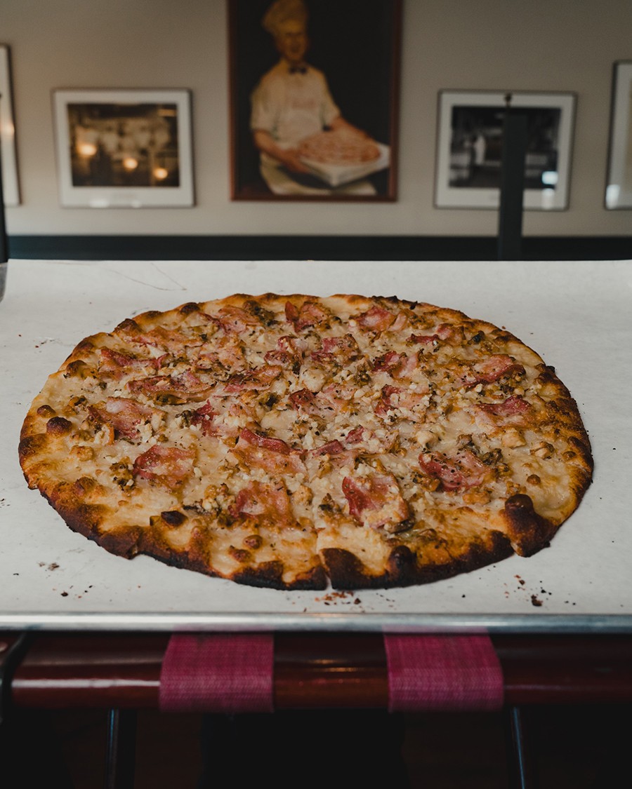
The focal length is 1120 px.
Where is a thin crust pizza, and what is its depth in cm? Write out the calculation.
Location: (307, 440)
Edge pixels: (23, 431), (588, 452)
Span in pixels = √((588 - 23)² + (452 - 431)²) = 565 px
Physical span ≈ 40.5 cm
Distance = focal length · physical span / span in pixels = 1120 · 40.5 / 565 = 80.3 cm
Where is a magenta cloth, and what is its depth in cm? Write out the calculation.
Location: (442, 673)
Edge pixels: (387, 667), (503, 679)
Span in pixels = √((503 - 387)² + (679 - 667)²) = 117 px
Physical span ≈ 6.9 cm
Distance = focal length · physical span / span in pixels = 1120 · 6.9 / 117 = 66.1 cm
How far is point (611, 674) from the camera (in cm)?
66.8
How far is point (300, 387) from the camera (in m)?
0.859
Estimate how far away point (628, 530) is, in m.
0.752
